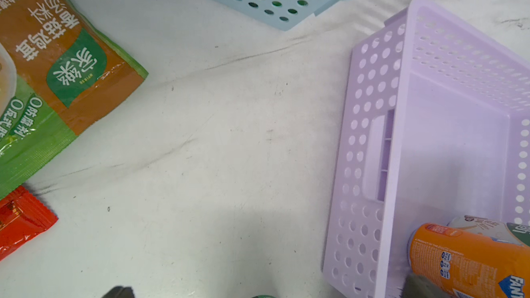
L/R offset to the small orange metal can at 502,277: Right 8.2 inches
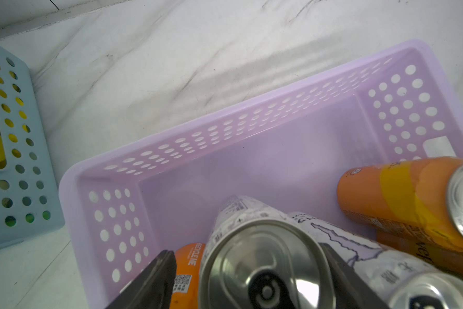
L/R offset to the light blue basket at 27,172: Left 7.7 inches
